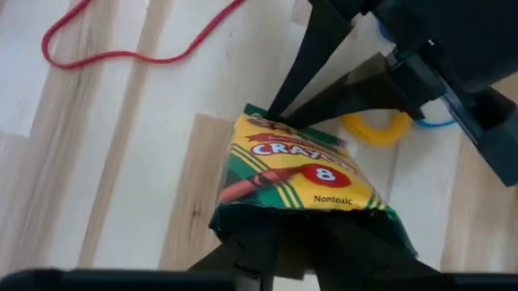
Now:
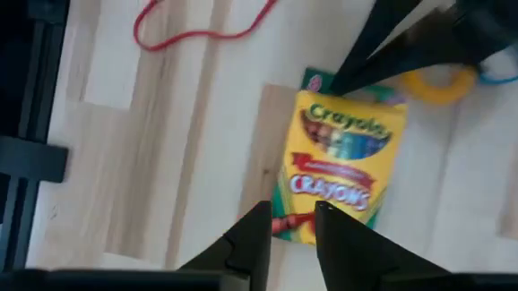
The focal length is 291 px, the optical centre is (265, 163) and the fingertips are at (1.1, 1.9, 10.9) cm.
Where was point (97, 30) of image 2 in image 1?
out of view
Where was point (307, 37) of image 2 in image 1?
[247, 70]
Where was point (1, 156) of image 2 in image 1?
out of view
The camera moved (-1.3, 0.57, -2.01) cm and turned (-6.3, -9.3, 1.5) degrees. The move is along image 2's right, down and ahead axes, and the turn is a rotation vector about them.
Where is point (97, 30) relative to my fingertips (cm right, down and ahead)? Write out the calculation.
Match in image 1: out of view, so can't triangulate
Depth by eye ≈ 20.0 cm
Right of the camera ≈ -11.7 cm
Down from the camera ≈ -9.2 cm
From the fingertips = (right, down, depth) - fingertips = (-11.7, -9.2, 20.0) - (1.1, 1.9, 10.9) = (-12.8, -11.1, 9.1) cm
Would the fingertips close on that exact spot? no
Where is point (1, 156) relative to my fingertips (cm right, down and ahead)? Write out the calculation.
Match in image 1: out of view, so can't triangulate
Depth by eye ≈ 19.6 cm
Right of the camera ≈ -18.0 cm
Down from the camera ≈ -0.5 cm
From the fingertips = (right, down, depth) - fingertips = (-18.0, -0.5, 19.6) - (1.1, 1.9, 10.9) = (-19.1, -2.4, 8.7) cm
Would the fingertips close on that exact spot? no
